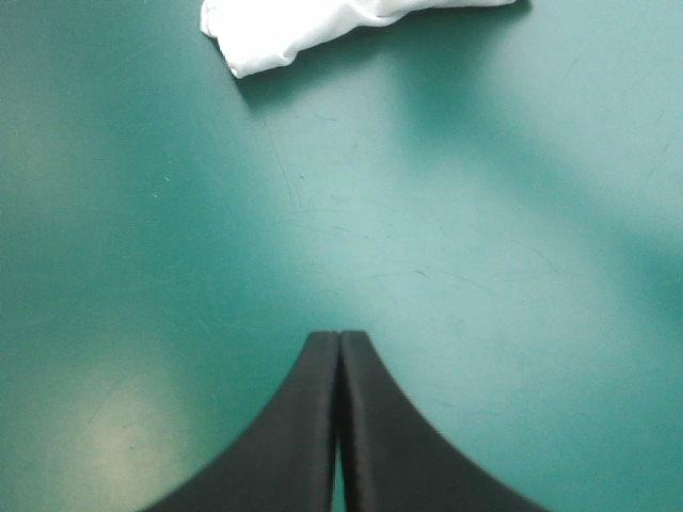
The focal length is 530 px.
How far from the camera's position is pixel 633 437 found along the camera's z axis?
30.9 cm

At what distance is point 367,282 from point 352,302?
0.02 meters

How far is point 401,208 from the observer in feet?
1.11

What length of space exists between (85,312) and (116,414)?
66 mm

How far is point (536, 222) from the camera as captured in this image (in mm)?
334

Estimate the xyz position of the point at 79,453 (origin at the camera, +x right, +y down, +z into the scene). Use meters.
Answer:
(-0.155, 0.135, 0.320)

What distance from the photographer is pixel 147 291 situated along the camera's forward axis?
0.34m

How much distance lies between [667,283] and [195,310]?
29.1cm

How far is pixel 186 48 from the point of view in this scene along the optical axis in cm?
36.6

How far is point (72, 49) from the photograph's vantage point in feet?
1.21

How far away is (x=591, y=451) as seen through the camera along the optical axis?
0.31 meters

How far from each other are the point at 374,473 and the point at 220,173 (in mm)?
302

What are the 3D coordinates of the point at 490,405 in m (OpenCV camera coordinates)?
(0.091, 0.105, 0.316)

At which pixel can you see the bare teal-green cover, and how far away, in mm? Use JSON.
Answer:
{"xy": [479, 267], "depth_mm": 331}

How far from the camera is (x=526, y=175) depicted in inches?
13.39
